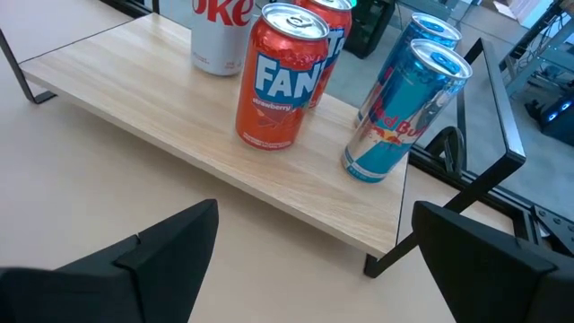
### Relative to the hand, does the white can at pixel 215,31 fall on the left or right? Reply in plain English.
In this image, the white can at pixel 215,31 sits on the gripper's left.

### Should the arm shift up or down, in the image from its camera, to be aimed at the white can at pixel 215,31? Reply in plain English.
To face the white can at pixel 215,31 head-on, the arm should shift in its camera frame up.

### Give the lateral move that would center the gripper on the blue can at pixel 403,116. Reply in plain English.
I need to move sideways to line up with the blue can at pixel 403,116, and the move is 8.3 cm to the right.

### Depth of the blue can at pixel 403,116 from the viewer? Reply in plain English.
The camera sees the blue can at pixel 403,116 at a depth of 24.2 cm.

